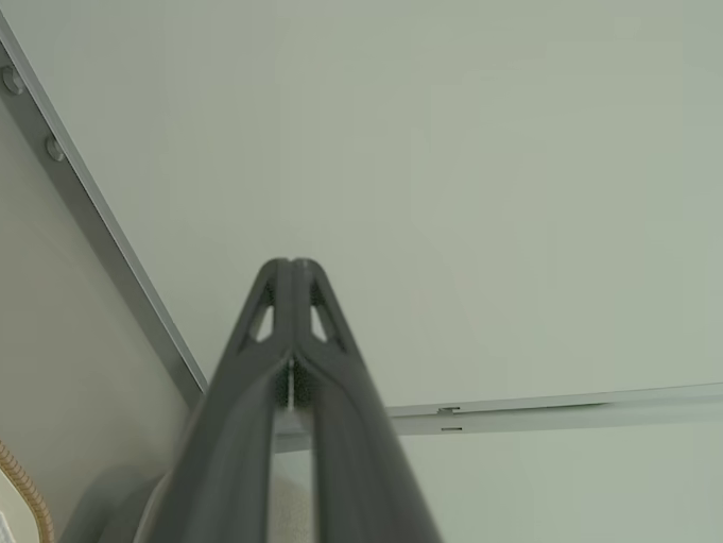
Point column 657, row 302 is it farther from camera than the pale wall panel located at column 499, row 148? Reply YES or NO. YES
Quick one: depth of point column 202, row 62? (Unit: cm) Roughly 54.5 cm.
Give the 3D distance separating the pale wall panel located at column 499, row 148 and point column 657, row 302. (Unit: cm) My estimate is 31.7 cm.
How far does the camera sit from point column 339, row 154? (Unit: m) I'd estimate 0.616 m.
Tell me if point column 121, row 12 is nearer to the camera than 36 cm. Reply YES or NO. NO
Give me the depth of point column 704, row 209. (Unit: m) Roughly 0.641 m.
